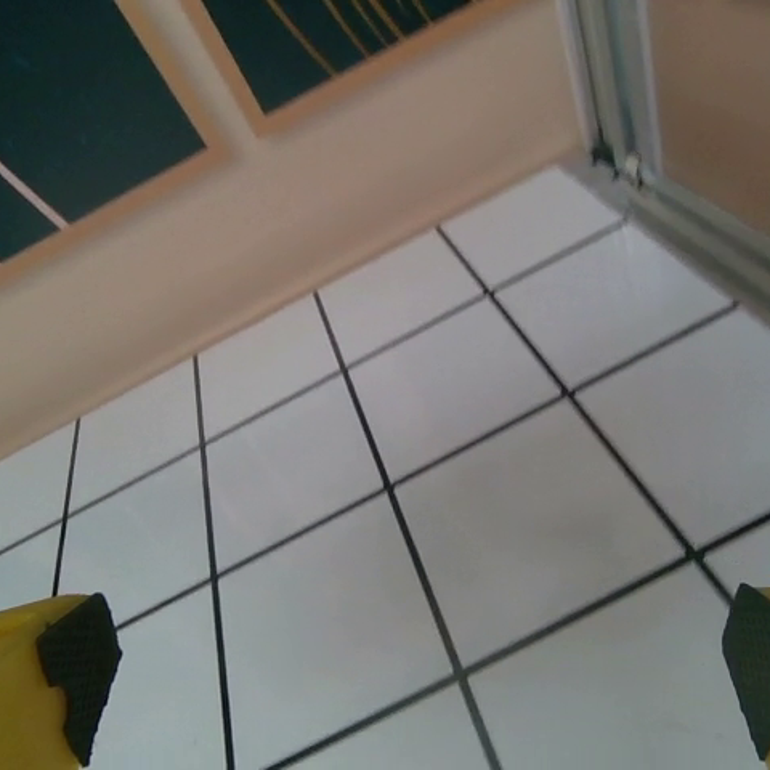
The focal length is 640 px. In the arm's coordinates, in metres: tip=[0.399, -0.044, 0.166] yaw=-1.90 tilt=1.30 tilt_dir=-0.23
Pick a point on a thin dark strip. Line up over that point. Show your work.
Thin dark strip: at (358, 405)
Going straight down, the gripper lands: below the picture
Gap right in the picture ≈ -0.089 m
Gap up in the picture ≈ 0.218 m
Picture right, in the arm's axes = (cos(yaw), sin(yaw)) = (cos(-1.90), sin(-1.90)) = (-0.323, -0.946)
Picture up, in the arm's axes = (-sin(yaw), cos(yaw)) = (0.946, -0.323)
Move = gap right × picture right + gap up × picture up = -0.089 × (-0.323, -0.946) + 0.218 × (0.946, -0.323) = (0.235, 0.014) m
Target = tip + move = (0.399, -0.044) + (0.235, 0.014) = (0.634, -0.030) m
Length of the move = √(0.235² + 0.014²) = 0.235 m
Already lined up (within 0.02 m)? 0.235 ≥ 0.02, so no
